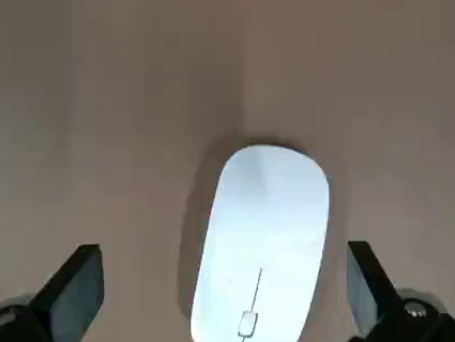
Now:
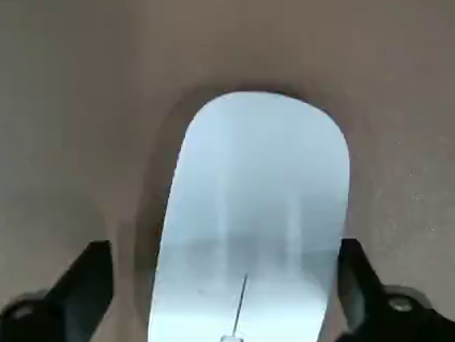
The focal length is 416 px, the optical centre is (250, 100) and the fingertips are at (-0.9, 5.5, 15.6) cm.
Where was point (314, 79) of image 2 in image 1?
[311, 135]
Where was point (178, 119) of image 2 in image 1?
[212, 162]
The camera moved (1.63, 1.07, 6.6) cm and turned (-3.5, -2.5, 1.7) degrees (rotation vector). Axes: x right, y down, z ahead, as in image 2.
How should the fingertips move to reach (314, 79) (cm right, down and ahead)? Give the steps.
Same point in image 1: (311, 135)
Lens distortion: small
With the camera's turn undone = (311, 135) rotated by (3.5, 2.5, -1.7) degrees = (330, 108)
Parallax in y = 108 − 79 = 29 px
Pixels from centre = 108 − 100 = 8 px
Depth = (focal length × move down − pixels from centre × move ahead) / parallax = (416 × 1.07 − 8 × 6.6) / 29 = (445.12 − 52.8) / 29 = 392.32 / 29 = 13.5 cm
Right of the camera = (x − centre x) × depth / focal length = (314 − 250) × 13.5 / 416 = 2.1 cm
Down from the camera = (y − centre y) × depth / focal length = (79 − 100) × 13.5 / 416 = -0.7 cm
Offset = (right, down, depth) − fingertips = (2.1, -0.7, 13.5) − (-0.9, 5.5, 15.6) = (3.0, -6.2, -2.1) cm
Is that point where the fingertips would close? no
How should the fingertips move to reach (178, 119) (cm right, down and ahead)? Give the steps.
Same point in image 1: (212, 162)
Lens distortion: small
With the camera's turn undone = (212, 162) rotated by (3.5, 2.5, -1.7) degrees = (232, 137)
Parallax in x = 232 − 178 = 54 px
Pixels from centre = 232 − 250 = -18 px
Depth = (focal length × move right − pixels from centre × move ahead) / parallax = (416 × 1.63 − (-18) × 6.6) / 54 = (678.08 − (-118.8)) / 54 = 796.88 / 54 = 14.8 cm
Right of the camera = (x − centre x) × depth / focal length = (178 − 250) × 14.8 / 416 = -2.6 cm
Down from the camera = (y − centre y) × depth / focal length = (119 − 100) × 14.8 / 416 = 0.7 cm
Offset = (right, down, depth) − fingertips = (-2.6, 0.7, 14.8) − (-0.9, 5.5, 15.6) = (-1.7, -4.8, -0.8) cm
Is that point where the fingertips would close? no
